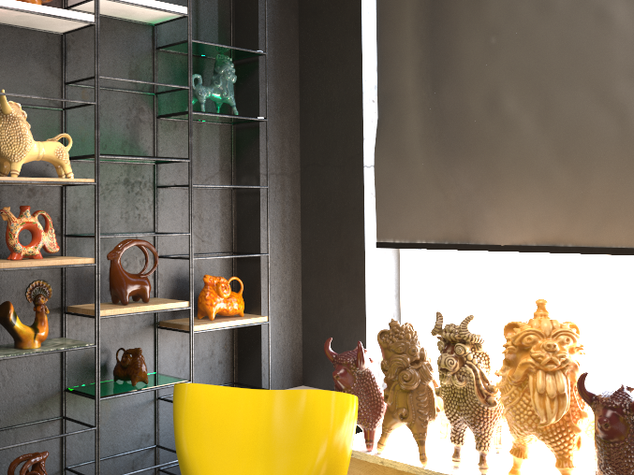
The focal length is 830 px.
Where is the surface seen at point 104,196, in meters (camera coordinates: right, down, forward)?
(-0.97, -0.19, 3.73)

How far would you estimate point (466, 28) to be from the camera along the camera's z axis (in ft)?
12.0

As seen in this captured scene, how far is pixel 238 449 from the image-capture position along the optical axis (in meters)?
2.83

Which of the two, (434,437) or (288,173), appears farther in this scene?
(288,173)

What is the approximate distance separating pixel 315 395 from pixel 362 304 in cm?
142

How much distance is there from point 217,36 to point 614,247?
2.18 m

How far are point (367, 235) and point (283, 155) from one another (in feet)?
2.04

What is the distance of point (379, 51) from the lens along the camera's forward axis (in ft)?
13.3

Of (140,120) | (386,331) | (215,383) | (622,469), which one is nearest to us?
(622,469)

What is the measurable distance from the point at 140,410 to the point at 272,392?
128 centimetres

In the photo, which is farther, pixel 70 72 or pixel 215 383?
pixel 215 383

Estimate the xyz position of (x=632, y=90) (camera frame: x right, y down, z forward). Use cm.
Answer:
(121, -57, 323)

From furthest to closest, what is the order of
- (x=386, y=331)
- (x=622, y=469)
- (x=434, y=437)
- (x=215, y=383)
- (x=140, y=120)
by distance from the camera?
1. (x=215, y=383)
2. (x=140, y=120)
3. (x=434, y=437)
4. (x=386, y=331)
5. (x=622, y=469)

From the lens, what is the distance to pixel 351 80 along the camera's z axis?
13.6 feet

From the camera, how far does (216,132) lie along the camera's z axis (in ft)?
13.8

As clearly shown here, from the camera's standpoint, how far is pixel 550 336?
9.11 ft

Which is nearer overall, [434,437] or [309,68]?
[434,437]

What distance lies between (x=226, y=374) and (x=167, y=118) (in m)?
1.35

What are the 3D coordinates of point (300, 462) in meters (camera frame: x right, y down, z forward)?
(-0.06, 0.73, 2.74)

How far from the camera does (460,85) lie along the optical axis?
3.71 metres

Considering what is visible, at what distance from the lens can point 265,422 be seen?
2843mm

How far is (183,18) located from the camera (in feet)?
12.3

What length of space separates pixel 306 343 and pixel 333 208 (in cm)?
74
